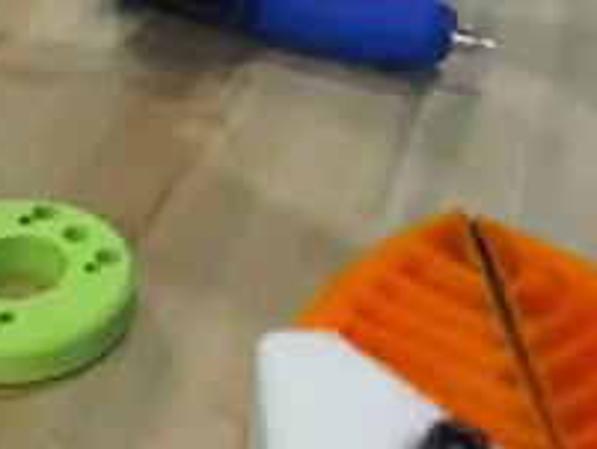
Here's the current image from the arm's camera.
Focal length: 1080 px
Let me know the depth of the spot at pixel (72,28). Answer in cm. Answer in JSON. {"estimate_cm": 59.1}
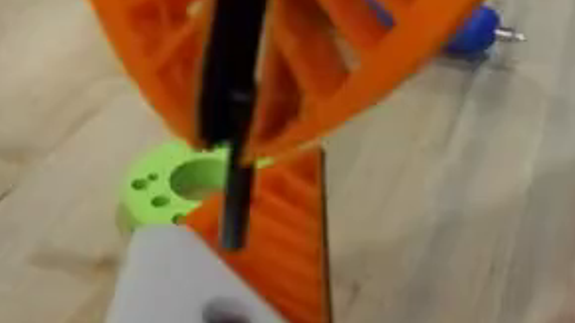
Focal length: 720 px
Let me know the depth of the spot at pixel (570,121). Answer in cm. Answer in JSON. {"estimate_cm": 49.7}
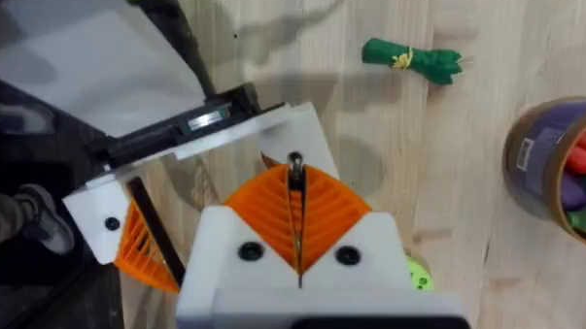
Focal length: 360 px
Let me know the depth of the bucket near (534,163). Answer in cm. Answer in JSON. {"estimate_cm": 33.7}
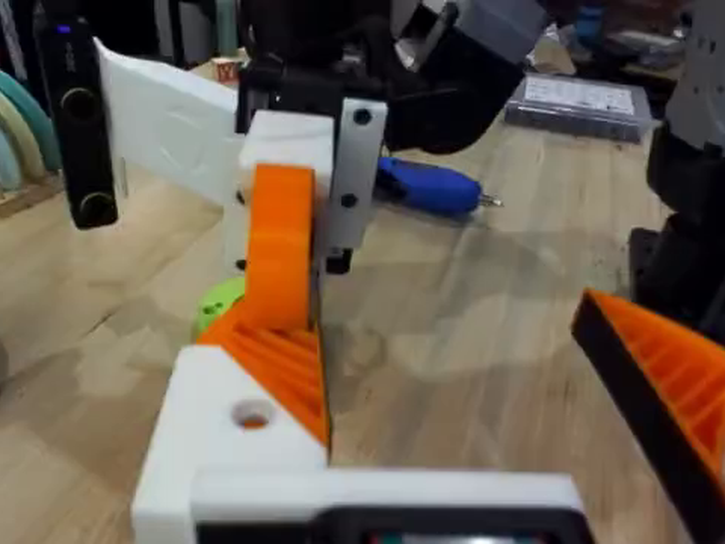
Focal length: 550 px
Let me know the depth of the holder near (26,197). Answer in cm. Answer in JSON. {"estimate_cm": 52.7}
